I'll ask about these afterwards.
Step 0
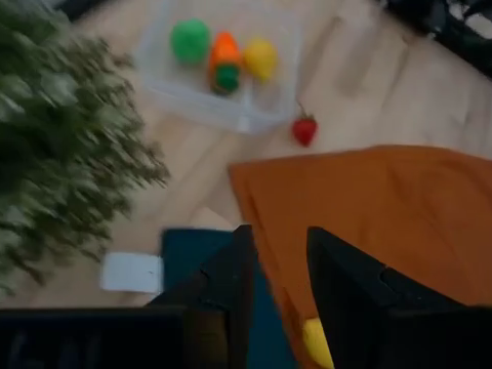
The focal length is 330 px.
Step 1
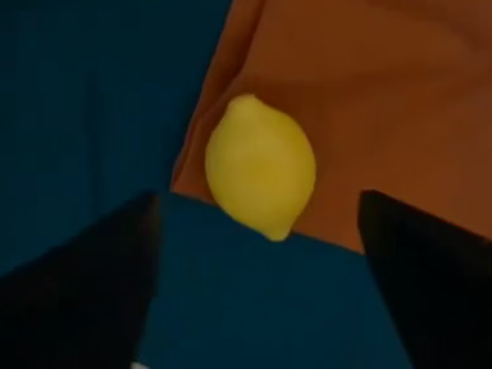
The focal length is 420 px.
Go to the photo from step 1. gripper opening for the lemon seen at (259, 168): 2.0 inches.
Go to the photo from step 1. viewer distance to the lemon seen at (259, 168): 6.7 inches.
